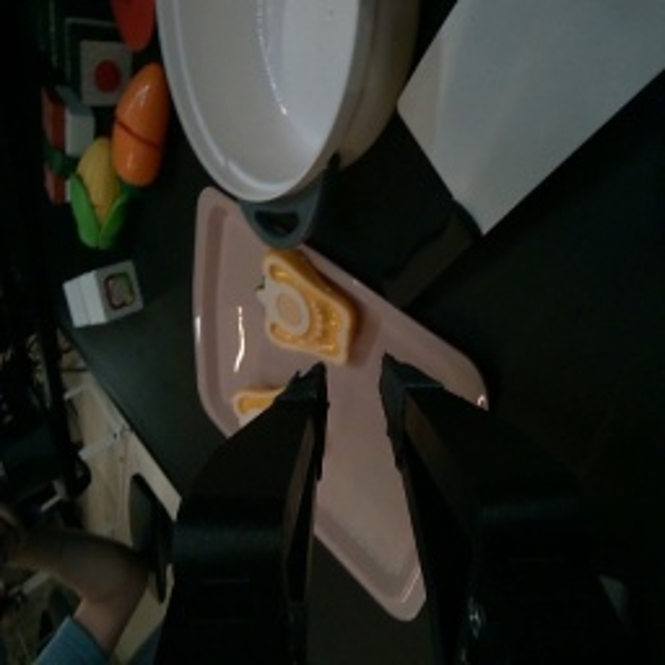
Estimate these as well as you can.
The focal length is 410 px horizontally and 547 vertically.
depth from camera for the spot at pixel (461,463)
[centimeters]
~8.0 centimeters
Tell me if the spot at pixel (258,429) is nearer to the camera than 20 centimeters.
Yes
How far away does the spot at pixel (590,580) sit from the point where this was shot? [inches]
~2.7 inches
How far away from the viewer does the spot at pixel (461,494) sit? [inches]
~3.1 inches
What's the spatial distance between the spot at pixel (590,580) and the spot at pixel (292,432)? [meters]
~0.062 meters
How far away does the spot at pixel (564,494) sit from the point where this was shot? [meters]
~0.072 meters
